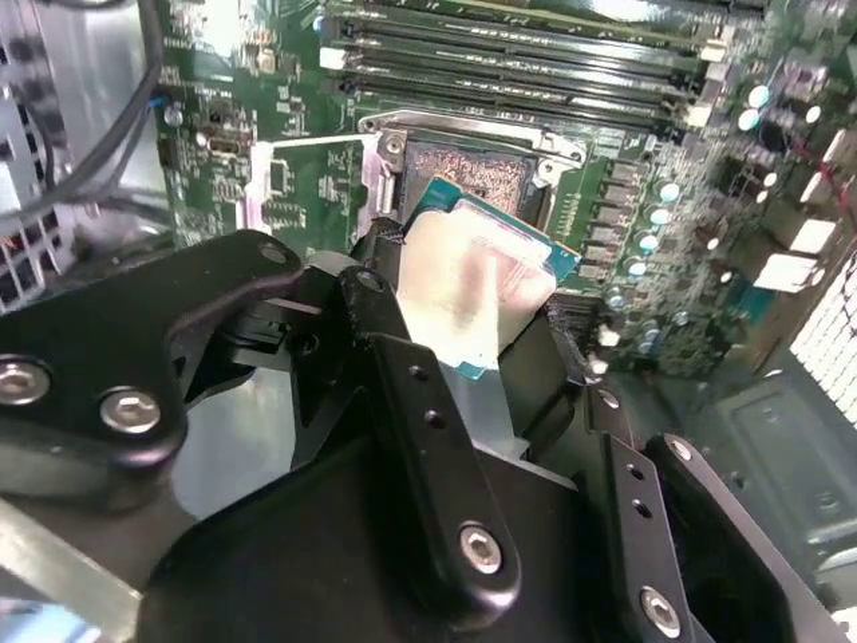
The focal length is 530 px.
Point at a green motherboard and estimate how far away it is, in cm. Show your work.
Position in the image: (664, 134)
Edges: (169, 188), (833, 188)
Apparent span = 833 - 169 = 664 px
Physical span: about 30.3 cm
Depth = focal length * physical span / apparent span = 530 * 30.3 / 664 = 24.2 cm
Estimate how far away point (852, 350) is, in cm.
21.7
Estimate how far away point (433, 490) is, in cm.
6.5
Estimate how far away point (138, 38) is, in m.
0.231
